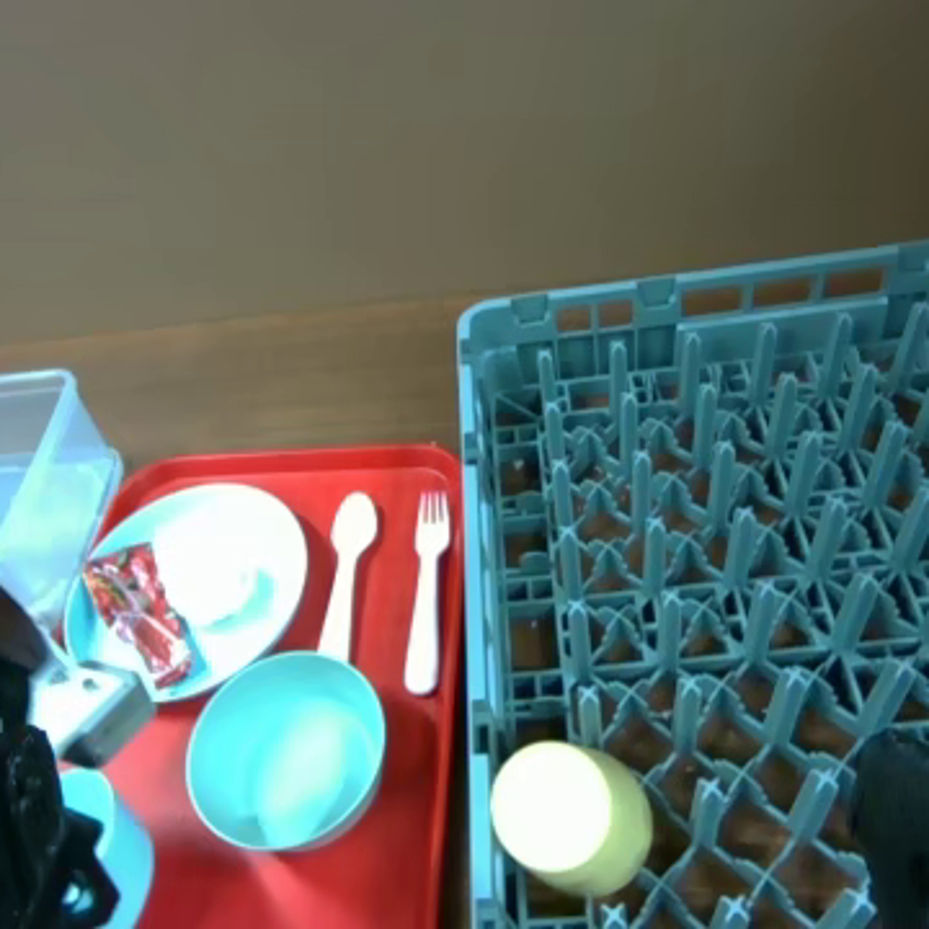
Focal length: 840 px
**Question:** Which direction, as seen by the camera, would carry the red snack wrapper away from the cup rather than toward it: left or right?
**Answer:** left

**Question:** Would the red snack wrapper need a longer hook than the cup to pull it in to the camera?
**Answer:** yes

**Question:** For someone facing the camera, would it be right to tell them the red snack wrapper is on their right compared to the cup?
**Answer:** yes

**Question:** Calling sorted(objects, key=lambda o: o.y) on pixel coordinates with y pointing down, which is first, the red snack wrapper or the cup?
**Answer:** the red snack wrapper

